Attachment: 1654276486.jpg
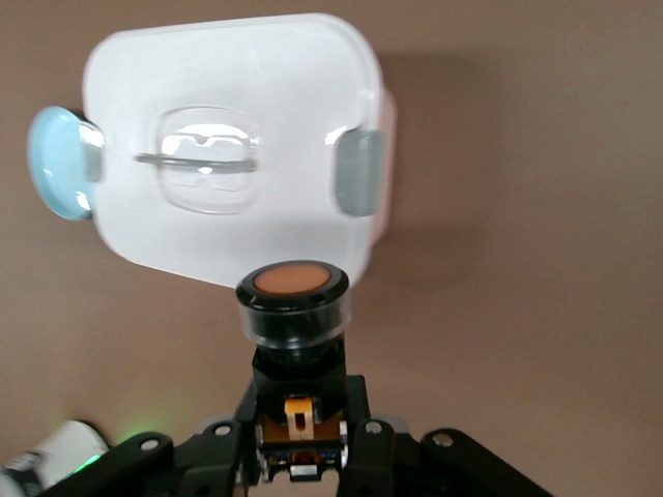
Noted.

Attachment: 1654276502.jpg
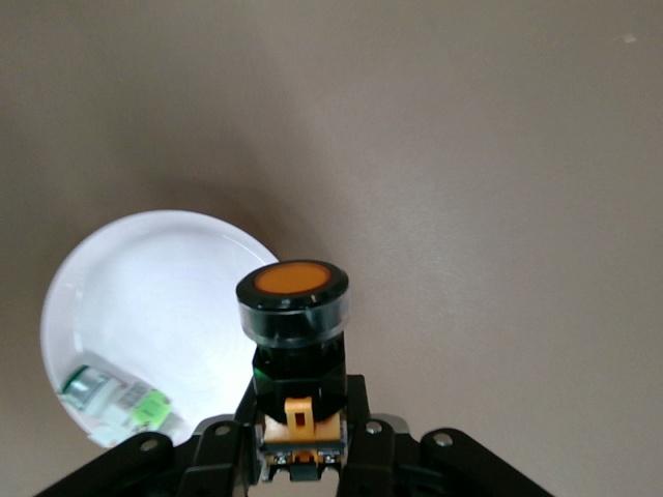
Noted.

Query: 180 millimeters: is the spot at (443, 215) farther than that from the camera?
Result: yes
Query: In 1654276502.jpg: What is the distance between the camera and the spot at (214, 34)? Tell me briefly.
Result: The camera is 265 millimeters from the spot at (214, 34).
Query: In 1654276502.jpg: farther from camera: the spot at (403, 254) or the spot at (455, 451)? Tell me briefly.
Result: The spot at (403, 254) lies farther out.
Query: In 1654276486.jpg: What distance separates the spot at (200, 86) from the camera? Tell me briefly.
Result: 362 millimeters or so.
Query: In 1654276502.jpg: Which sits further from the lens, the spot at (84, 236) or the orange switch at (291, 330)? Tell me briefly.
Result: That would be the spot at (84, 236).
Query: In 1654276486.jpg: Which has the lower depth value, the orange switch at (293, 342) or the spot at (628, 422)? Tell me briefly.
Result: It looks like the orange switch at (293, 342) is nearer.
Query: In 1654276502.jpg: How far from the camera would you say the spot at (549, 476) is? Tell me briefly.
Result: Roughly 310 millimeters from the viewpoint.
